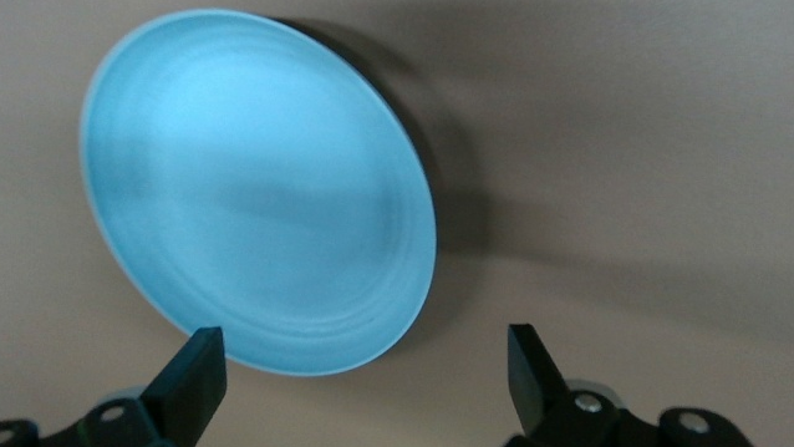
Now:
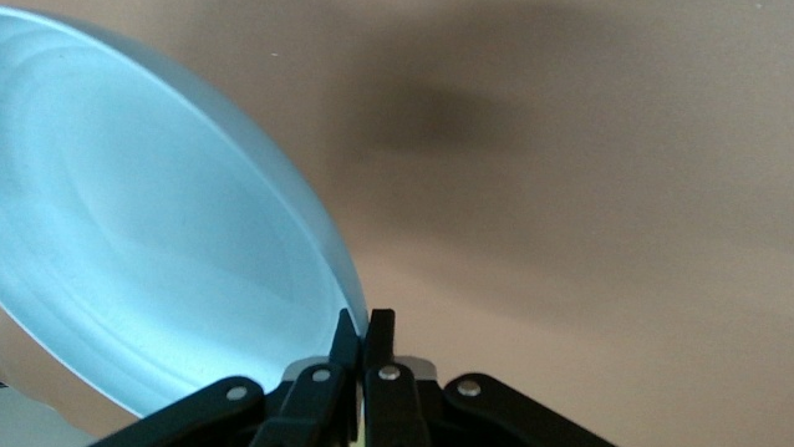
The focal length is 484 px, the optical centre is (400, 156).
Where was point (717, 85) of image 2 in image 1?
out of view
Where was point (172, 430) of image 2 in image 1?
on the gripper
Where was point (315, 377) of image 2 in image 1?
on the gripper
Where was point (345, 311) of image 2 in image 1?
on the gripper
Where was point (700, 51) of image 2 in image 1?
out of view
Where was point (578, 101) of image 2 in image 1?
[338, 4]
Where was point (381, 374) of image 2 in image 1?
on the gripper
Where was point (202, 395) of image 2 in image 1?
on the gripper
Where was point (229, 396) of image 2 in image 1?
on the gripper
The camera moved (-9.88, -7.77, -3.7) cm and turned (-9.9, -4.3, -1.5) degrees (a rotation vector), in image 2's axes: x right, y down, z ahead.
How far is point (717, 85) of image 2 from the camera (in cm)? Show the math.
Match in image 1: out of view, so can't triangulate
Depth ≈ 21.3 cm
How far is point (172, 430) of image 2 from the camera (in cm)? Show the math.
Match in image 1: it moves with the camera, so can't triangulate
Depth ≈ 9.6 cm
